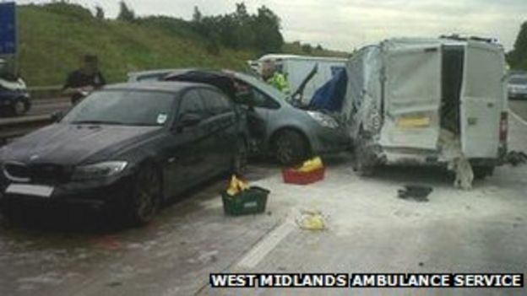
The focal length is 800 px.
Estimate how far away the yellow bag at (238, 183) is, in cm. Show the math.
Edge pixels: (231, 176), (248, 188)
Real size ≈ 24.1 cm
Size in the image = √((248 - 231)² + (188 - 176)²) = 21 px
Distance from the camera = focal length × real size / size in the image = 800 × 24.1 / 21 = 918.1 cm
